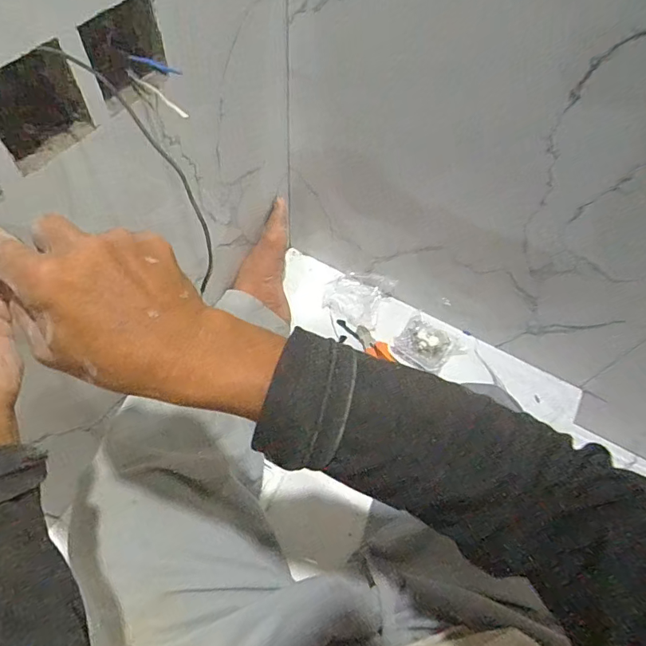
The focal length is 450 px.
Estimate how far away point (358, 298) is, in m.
0.791
